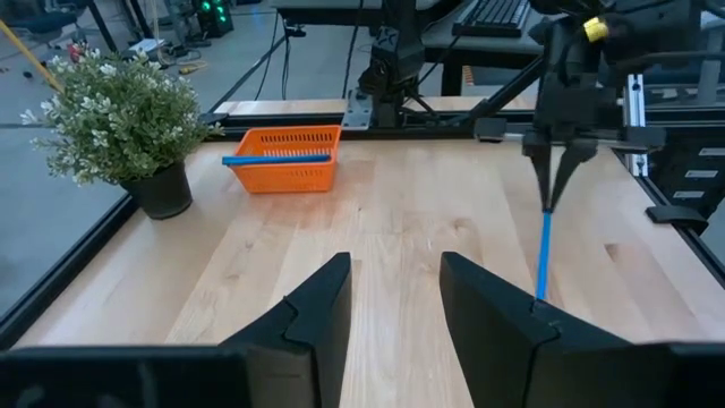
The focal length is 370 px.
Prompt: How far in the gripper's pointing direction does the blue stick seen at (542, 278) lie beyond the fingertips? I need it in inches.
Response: 9.6 in

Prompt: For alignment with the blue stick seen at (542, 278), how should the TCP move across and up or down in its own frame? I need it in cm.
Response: right 17.7 cm, then down 14.8 cm

